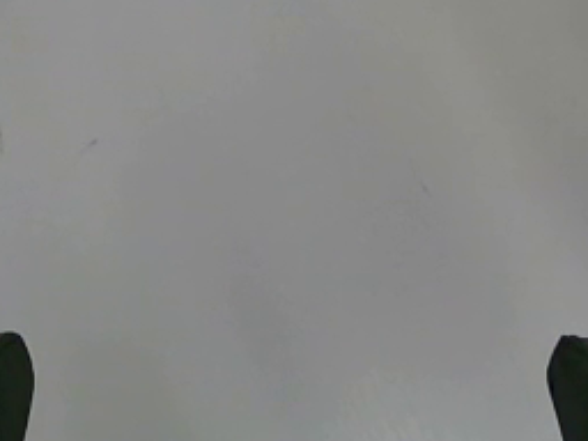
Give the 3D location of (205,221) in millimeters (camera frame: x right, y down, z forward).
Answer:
(-44, 1, 450)

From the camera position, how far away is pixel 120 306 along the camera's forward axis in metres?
0.433

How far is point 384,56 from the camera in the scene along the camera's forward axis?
0.488 metres

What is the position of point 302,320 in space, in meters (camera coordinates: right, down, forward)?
(0.004, 0.049, 0.437)

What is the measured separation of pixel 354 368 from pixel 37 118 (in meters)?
0.205

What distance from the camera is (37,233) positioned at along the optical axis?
0.442m

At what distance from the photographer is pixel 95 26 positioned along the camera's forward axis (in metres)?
0.482

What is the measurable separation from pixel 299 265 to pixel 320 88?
0.099 m

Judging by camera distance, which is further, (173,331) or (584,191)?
(584,191)

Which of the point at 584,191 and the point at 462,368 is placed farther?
the point at 584,191

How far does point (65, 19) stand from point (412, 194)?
20.6cm

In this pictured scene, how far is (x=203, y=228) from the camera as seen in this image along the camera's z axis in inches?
17.68

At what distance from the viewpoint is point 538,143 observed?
47.8cm

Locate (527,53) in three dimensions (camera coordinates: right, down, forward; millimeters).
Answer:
(129, -92, 495)

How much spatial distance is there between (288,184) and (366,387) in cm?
11.0

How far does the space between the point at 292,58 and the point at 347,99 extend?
0.123 feet

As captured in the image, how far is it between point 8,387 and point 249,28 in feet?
1.230

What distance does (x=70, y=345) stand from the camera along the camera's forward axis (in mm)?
425

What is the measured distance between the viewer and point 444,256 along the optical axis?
453 mm

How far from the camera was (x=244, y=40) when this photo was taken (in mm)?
485
